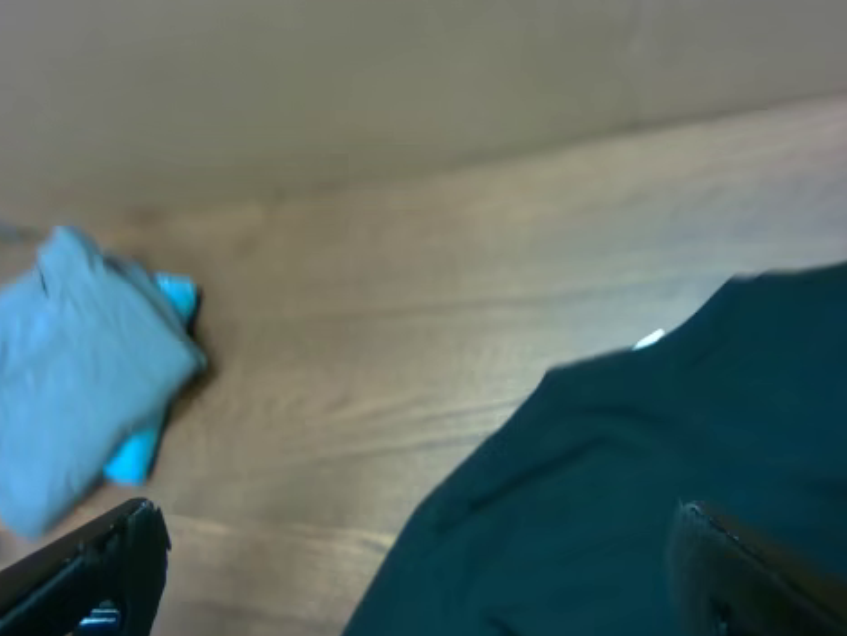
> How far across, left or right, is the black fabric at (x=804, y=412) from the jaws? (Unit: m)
0.27 m to the right, more or less.
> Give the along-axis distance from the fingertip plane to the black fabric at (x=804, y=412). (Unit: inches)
Still 11 in.
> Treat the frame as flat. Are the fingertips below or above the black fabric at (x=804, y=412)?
The fingertips appear below the black fabric at (x=804, y=412) in the frame.
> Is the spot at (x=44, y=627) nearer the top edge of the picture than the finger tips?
No.
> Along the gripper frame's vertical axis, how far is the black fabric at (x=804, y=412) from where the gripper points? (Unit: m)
The gripper should go 0.16 m down.
